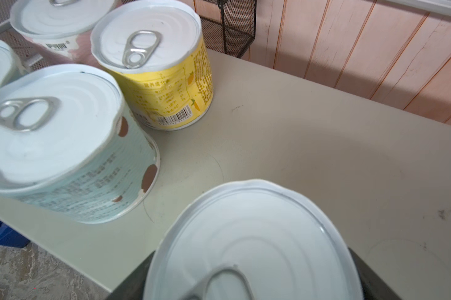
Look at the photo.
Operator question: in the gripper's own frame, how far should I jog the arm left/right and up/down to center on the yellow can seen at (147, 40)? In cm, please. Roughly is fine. 6 cm left, 8 cm up
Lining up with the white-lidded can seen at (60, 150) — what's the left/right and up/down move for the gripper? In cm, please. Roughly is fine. 9 cm left, 4 cm up
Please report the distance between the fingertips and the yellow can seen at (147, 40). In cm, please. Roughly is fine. 14 cm
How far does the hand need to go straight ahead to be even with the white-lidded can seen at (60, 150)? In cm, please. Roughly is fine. 3 cm
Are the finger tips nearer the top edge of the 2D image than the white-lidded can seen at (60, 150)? no
